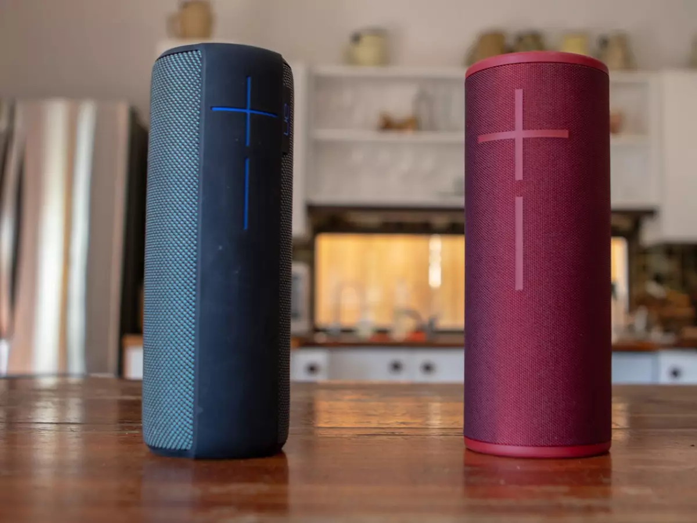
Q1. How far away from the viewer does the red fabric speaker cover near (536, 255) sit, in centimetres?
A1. Depth: 67.8 centimetres.

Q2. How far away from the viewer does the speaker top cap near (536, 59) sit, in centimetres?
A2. Depth: 68.3 centimetres.

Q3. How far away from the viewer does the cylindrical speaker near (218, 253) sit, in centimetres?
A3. Depth: 66.1 centimetres.

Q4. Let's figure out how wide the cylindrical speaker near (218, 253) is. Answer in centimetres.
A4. Close to 8.0 centimetres.

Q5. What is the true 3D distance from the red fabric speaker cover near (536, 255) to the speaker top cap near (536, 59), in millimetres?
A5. About 112 millimetres.

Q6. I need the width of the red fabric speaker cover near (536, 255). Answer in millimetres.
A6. My estimate is 81 millimetres.

